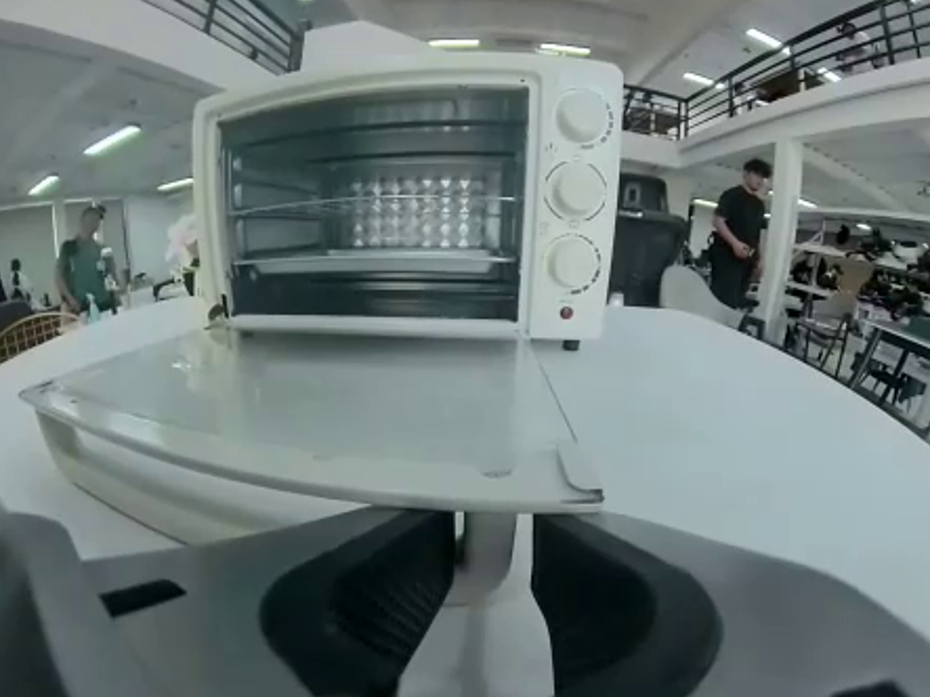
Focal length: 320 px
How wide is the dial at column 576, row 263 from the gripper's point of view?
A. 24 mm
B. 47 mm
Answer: B
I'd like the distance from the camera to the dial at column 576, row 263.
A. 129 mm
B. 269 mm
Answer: B
